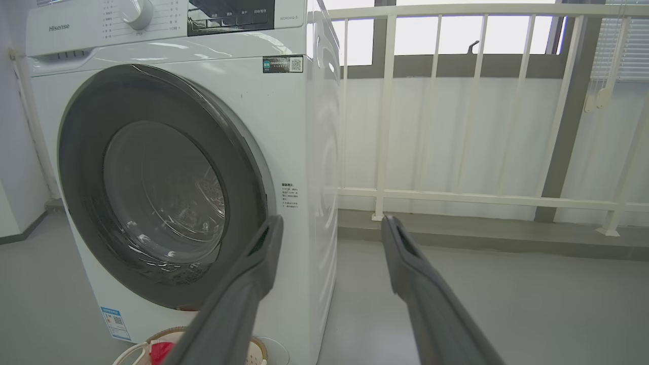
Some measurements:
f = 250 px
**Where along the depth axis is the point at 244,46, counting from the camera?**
38.1 centimetres

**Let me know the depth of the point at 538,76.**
109.7 centimetres

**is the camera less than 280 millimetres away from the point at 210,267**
nope

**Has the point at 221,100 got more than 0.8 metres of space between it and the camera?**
nope

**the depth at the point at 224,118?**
38.8 centimetres

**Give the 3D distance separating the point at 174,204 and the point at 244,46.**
38.1 centimetres

